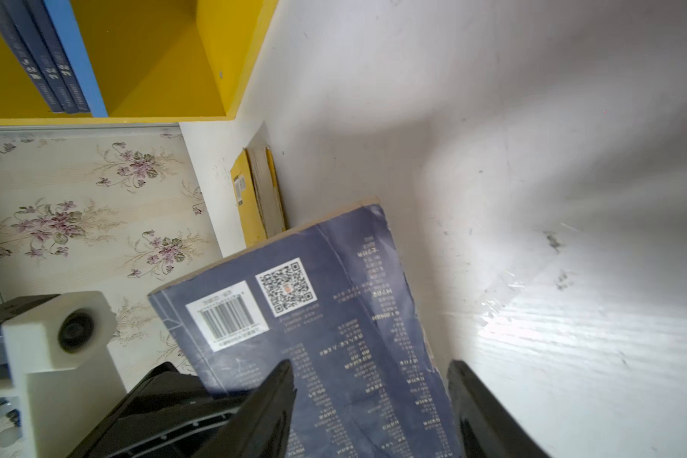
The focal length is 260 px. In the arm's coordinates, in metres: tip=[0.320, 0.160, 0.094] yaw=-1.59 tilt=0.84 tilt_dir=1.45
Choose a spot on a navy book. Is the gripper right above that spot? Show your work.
Navy book: pixel (308, 299)
Where the gripper would land: (475, 280)
Offset right in the image ~ -0.048 m
Offset up in the image ~ 0.001 m
Image right, in the arm's axes = (cos(yaw), sin(yaw)) = (cos(-1.59), sin(-1.59)) = (-0.019, -1.000)
Image up, in the arm's axes = (-sin(yaw), cos(yaw)) = (1.000, -0.019)
Move = offset right * image right + offset up * image up = -0.048 * (-0.019, -1.000) + 0.001 * (1.000, -0.019) = (0.002, 0.048) m
Target = tip + move = (0.320, 0.160) + (0.002, 0.048) = (0.322, 0.208) m
Length of the move = sqrt(0.002**2 + 0.048**2) = 0.048 m
Lined up (within 0.02 m)? 0.048 >= 0.02, so no
